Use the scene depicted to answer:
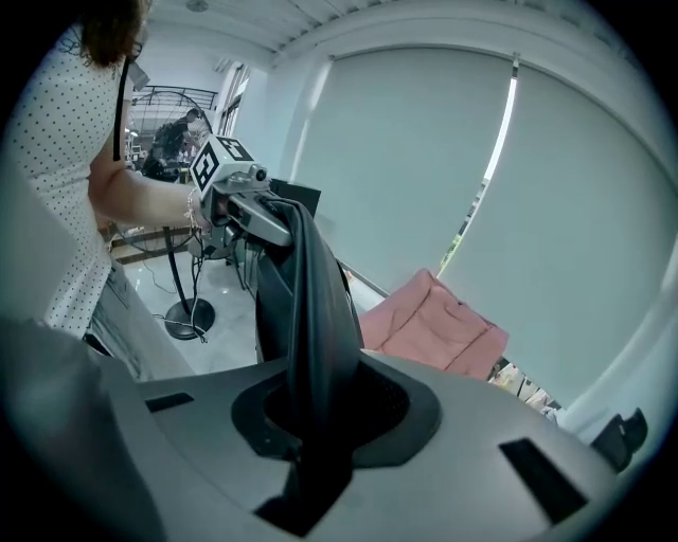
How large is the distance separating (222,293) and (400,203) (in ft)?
5.462

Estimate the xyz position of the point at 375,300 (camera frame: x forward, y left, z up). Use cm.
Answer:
(129.6, -29.6, -25.4)

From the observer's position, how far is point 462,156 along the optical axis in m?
0.729

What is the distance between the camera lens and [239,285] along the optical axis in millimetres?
1412

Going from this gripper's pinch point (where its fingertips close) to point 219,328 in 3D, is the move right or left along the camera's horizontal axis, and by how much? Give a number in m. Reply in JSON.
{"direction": "left", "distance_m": 0.901}

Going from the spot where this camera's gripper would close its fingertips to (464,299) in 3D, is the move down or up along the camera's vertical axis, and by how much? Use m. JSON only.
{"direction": "down", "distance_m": 0.149}

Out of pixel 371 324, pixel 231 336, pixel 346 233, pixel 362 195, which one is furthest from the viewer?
pixel 346 233

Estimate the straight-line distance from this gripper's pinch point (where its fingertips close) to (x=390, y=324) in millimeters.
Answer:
838

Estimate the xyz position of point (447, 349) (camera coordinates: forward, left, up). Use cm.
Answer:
(72.0, -58.5, -43.7)

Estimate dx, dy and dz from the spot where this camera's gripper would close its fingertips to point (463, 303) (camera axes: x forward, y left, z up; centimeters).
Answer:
(66.6, -71.3, -14.0)

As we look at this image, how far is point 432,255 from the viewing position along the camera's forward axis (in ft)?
3.295

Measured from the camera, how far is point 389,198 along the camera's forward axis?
1.098 metres

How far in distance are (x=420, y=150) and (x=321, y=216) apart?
3.349 feet

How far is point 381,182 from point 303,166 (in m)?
0.957

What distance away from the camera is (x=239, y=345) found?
3.172ft

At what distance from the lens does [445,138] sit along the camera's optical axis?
0.752 metres

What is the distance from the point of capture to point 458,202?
0.829 metres

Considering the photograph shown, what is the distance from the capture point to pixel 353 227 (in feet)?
4.404

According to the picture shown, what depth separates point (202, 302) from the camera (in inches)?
42.63

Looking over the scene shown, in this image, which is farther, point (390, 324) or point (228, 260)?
point (228, 260)

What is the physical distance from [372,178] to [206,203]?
4.057 feet

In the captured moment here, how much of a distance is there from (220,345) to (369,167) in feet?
5.661

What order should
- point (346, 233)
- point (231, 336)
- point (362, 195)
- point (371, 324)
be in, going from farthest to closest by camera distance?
point (346, 233)
point (362, 195)
point (231, 336)
point (371, 324)

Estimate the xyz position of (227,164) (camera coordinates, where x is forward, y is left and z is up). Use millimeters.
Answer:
(143, 131, 122)

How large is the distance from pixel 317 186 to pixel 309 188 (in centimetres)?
51.2

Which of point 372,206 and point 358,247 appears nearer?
point 372,206

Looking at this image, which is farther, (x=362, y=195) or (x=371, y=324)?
(x=362, y=195)
